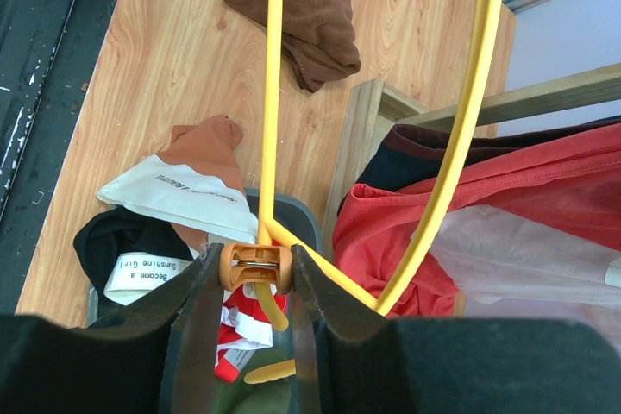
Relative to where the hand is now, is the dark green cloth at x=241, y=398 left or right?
left
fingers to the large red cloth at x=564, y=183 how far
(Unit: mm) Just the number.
257
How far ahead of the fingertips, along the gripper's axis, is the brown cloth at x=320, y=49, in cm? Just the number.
39.0
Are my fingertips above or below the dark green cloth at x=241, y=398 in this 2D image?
above
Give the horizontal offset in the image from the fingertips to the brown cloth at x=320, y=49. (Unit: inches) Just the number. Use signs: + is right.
2.7
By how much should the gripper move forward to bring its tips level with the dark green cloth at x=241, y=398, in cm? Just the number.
2.0
